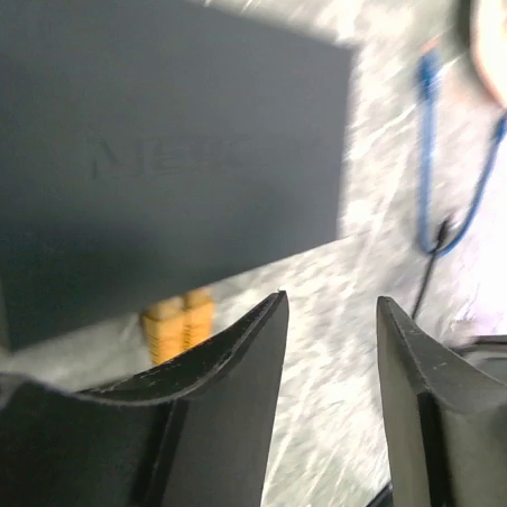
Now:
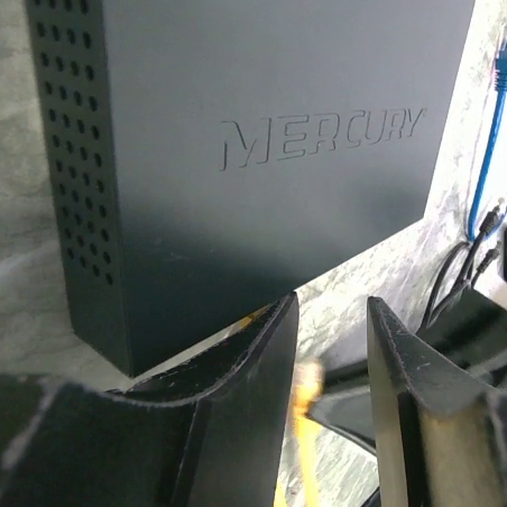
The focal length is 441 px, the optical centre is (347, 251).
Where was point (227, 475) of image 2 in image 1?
on the gripper
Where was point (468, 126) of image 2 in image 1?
[397, 136]
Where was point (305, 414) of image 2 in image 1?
hidden
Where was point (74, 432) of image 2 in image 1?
on the gripper
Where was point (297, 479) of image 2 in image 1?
hidden
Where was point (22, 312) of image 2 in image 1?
out of view
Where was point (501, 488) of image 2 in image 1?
on the gripper
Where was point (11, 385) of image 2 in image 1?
on the gripper
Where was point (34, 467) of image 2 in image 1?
on the gripper
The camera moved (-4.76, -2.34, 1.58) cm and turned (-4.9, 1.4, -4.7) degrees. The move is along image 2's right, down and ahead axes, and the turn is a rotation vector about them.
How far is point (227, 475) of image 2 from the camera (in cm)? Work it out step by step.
In image 1: it moves with the camera, so can't triangulate
Estimated depth ~ 6.5 cm
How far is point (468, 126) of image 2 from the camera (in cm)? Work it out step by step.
In image 1: (397, 136)
Lens distortion: small
With the camera's turn undone = (397, 136) rotated by (4.9, -1.4, 4.7) degrees = (398, 99)
Parallax in x = 398 - 468 = -70 px
Pixels from centre = 398 - 347 = 51 px
Depth = (focal length * move right - pixels from centre * move ahead) / parallax = (441 * (-4.76) - 51 * 1.58) / (-70) = (-2099.16 - 80.58) / (-70) = -2179.74 / (-70) = 31.1 cm
